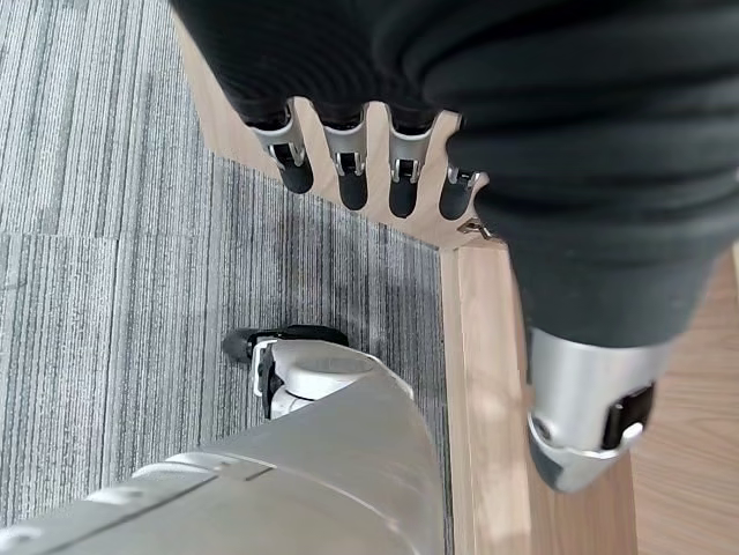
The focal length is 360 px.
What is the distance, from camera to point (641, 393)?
6.6 centimetres

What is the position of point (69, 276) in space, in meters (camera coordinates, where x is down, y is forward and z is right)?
(-0.028, 0.495, -0.422)

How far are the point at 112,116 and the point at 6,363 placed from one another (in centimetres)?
37.2

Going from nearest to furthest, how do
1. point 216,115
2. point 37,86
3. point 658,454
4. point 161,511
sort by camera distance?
point 161,511 → point 216,115 → point 37,86 → point 658,454

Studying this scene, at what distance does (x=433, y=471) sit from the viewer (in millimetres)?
164

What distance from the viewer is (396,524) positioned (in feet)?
0.343

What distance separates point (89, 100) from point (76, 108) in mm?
21

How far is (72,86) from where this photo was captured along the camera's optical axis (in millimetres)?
524

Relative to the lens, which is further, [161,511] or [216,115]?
[216,115]

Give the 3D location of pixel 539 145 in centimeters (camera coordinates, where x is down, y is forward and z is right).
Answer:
(-2.1, 5.0, 2.2)

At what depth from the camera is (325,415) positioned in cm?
16.6

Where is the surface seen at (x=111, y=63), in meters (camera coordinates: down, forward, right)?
(-0.355, 0.545, -0.404)

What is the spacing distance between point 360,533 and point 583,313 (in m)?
0.078

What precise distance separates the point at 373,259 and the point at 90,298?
0.417 metres

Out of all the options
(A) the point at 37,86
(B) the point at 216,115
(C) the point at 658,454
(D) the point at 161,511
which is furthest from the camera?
(C) the point at 658,454

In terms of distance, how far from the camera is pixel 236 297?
0.557m

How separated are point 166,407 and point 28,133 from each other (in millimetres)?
429

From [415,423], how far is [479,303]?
44.7 cm

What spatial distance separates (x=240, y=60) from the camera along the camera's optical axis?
75 millimetres

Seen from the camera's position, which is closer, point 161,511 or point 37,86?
point 161,511

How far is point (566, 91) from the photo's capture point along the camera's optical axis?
0.151 ft

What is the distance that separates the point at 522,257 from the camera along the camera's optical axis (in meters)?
0.062
